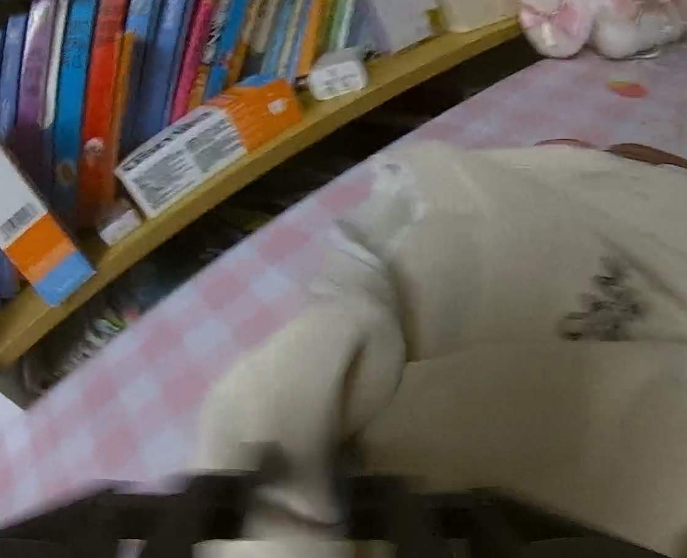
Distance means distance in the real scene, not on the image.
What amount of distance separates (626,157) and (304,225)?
21.5 centimetres

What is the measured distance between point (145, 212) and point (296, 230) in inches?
4.36

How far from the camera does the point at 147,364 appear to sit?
25.0 centimetres

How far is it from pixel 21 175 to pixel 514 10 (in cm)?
46.3

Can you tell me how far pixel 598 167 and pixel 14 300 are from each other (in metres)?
0.431

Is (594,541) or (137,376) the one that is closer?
(594,541)

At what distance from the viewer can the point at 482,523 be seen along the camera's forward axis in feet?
0.241

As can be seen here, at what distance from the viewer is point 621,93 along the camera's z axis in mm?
325

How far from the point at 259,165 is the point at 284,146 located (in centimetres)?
2.4

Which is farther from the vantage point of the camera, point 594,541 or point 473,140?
point 473,140

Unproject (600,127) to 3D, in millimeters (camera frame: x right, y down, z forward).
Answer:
(195, -119, 294)

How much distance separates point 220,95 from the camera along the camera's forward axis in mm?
339

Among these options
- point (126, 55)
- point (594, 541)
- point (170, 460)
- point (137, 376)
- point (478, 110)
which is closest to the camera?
point (594, 541)

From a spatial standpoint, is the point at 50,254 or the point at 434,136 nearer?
the point at 50,254

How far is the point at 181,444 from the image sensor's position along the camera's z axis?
0.656 ft

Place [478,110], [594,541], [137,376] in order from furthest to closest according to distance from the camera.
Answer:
[478,110] → [137,376] → [594,541]

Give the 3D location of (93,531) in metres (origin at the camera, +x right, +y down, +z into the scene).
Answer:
(-0.044, 0.044, 0.063)

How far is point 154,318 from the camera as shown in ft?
0.914

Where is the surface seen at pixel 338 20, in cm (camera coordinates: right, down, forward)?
(0.1, -24.1, 37.7)

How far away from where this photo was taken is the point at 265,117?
1.081ft

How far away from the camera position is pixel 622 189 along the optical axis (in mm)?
213

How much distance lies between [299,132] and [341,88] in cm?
6.0

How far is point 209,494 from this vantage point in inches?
3.33
